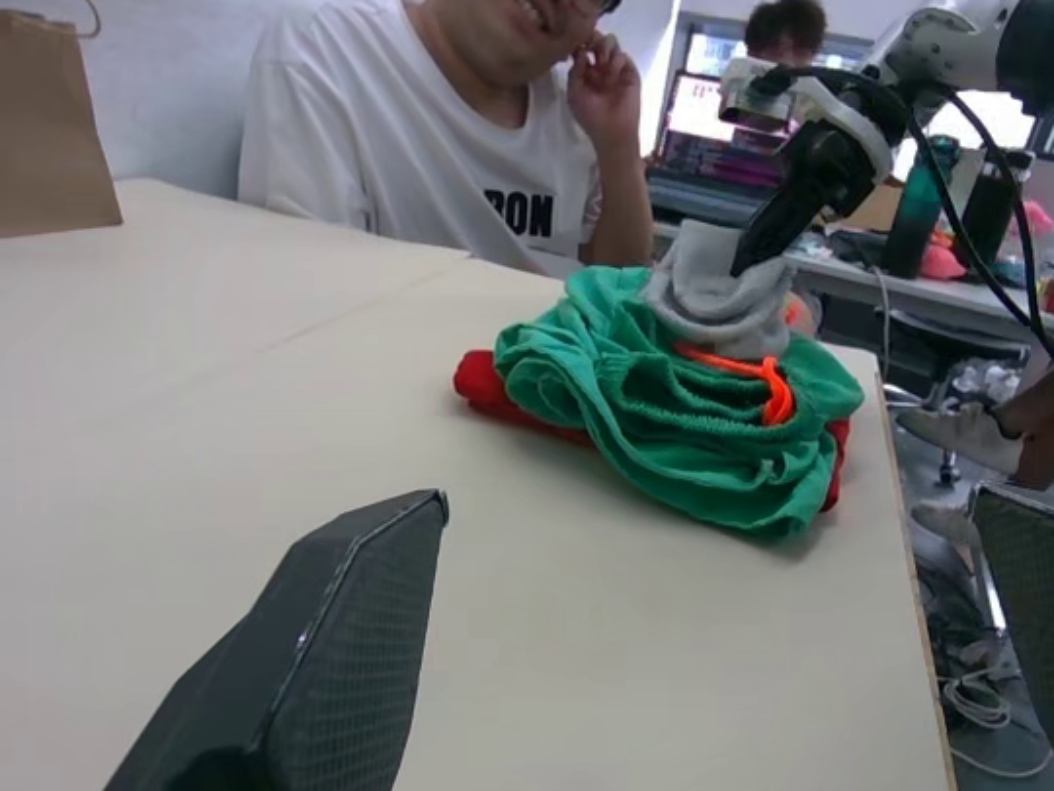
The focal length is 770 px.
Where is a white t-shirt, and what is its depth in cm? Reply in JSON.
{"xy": [449, 127], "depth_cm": 85.7}
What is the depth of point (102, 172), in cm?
61.6
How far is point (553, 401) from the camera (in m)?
0.400
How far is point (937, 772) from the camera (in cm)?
25.2
